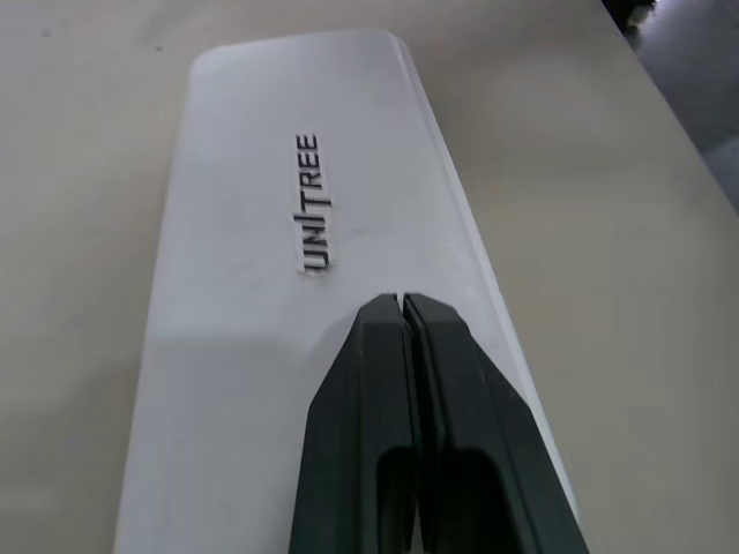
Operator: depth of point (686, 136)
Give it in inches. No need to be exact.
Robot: 7
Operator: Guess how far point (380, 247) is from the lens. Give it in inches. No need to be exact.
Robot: 5
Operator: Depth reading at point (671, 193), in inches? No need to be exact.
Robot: 6
